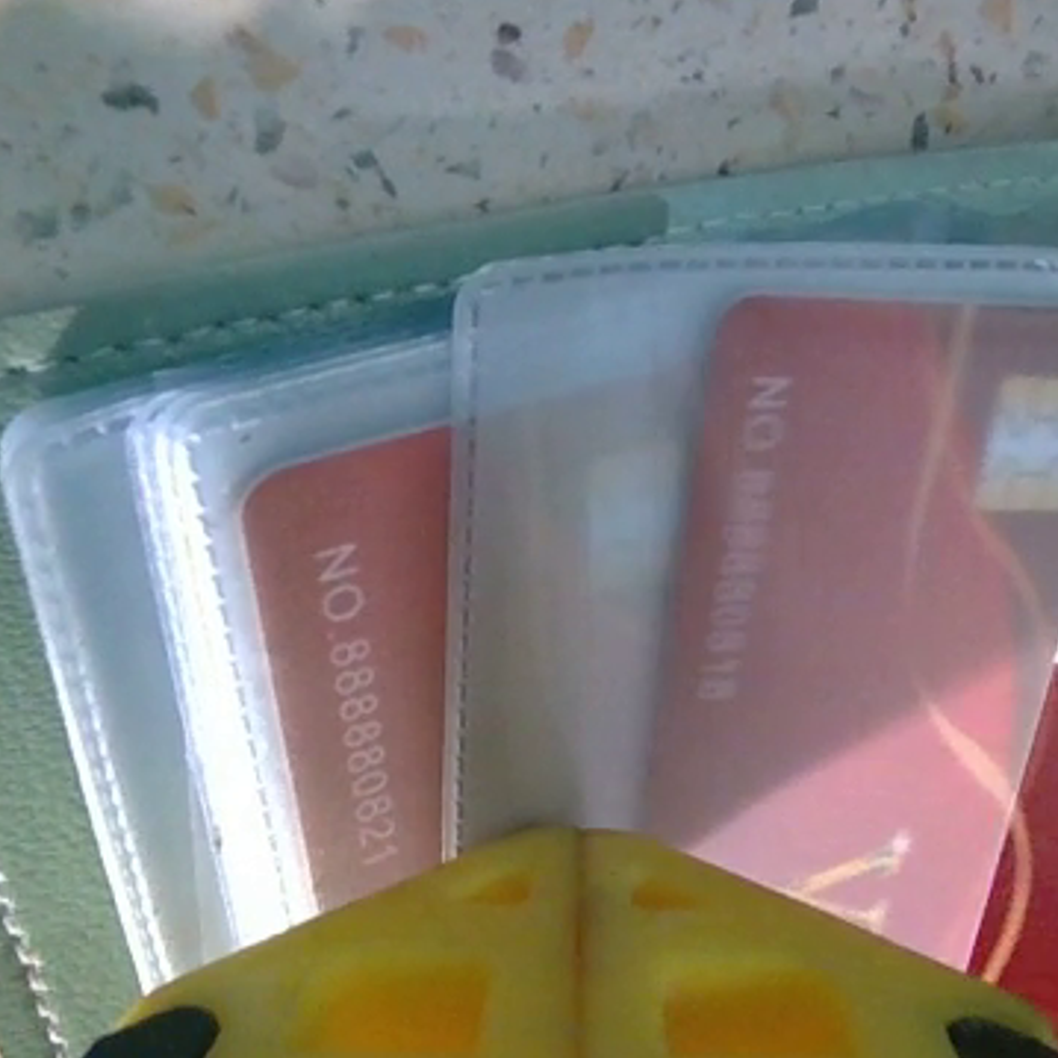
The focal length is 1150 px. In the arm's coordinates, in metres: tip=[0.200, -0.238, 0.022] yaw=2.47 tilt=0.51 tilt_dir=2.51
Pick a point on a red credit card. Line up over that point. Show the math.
Red credit card: pixel (343, 531)
Going straight down, the gripper lands at: (507, 795)
Offset right in the picture ≈ -0.016 m
Offset up in the picture ≈ 0.036 m
Picture right, in the arm's axes = (cos(yaw), sin(yaw)) = (cos(2.47), sin(2.47)) = (-0.783, 0.622)
Picture up, in the arm's axes = (-sin(yaw), cos(yaw)) = (-0.622, -0.783)
Move = offset right × picture right + offset up × picture up = -0.016 × (-0.783, 0.622) + 0.036 × (-0.622, -0.783) = (-0.010, -0.038) m
Goal = tip + move = (0.200, -0.238) + (-0.010, -0.038) = (0.190, -0.276) m
Length of the move = √((-0.010)² + (-0.038)²) = 0.039 m
Lined up before the move (within 0.02 m)? 0.039 ≥ 0.02, so no
